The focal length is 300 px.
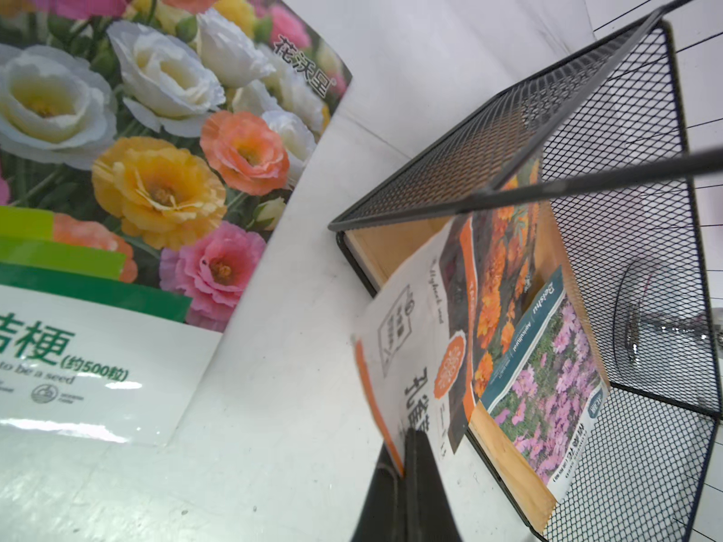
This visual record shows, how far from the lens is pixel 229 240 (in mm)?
130

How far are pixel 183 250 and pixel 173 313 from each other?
0.89 inches

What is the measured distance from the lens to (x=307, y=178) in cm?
14.4

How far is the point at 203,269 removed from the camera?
127mm

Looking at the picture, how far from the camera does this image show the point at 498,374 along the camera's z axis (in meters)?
0.183

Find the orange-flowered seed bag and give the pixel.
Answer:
(420, 338)

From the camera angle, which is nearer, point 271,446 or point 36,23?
point 36,23

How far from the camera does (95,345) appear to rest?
0.373 ft

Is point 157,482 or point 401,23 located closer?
point 157,482

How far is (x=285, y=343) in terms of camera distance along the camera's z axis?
145mm

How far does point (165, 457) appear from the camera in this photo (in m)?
0.126

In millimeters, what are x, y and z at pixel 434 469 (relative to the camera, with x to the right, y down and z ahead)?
(18, 44, 71)

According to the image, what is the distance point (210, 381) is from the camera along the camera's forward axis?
131 mm

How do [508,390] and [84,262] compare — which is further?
[508,390]

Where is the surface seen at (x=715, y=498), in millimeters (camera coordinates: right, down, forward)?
(624, 377, 472)

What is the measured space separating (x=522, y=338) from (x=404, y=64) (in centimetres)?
17.3

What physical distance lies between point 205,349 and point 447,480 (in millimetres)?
174

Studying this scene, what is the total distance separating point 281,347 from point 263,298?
0.077 ft
